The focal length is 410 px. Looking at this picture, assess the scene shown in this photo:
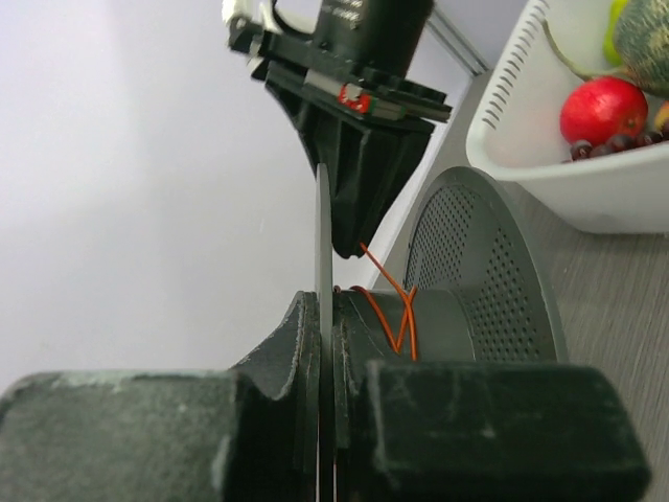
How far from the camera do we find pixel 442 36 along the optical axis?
804mm

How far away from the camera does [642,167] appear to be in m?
0.274

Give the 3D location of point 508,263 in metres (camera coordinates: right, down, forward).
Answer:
(0.062, 0.004, 0.147)

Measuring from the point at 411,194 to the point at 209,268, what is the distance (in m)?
0.391

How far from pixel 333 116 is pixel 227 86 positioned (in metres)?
0.469

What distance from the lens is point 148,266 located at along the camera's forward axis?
0.585 m

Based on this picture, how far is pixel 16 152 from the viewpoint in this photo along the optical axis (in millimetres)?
509

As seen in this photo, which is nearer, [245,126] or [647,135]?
[647,135]

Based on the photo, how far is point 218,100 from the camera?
24.57 inches

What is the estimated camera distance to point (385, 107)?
0.195 metres

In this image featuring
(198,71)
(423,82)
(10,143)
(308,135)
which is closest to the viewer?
(308,135)

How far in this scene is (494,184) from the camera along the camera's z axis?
0.523 feet

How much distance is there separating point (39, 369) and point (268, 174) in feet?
1.363

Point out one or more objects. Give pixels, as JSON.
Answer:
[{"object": "thin orange cable", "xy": [408, 306]}]

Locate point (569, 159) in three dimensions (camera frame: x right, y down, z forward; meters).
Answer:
(0.270, -0.108, 0.471)

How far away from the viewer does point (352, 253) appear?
0.239m

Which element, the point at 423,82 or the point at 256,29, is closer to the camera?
the point at 256,29

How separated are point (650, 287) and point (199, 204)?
1.826 ft
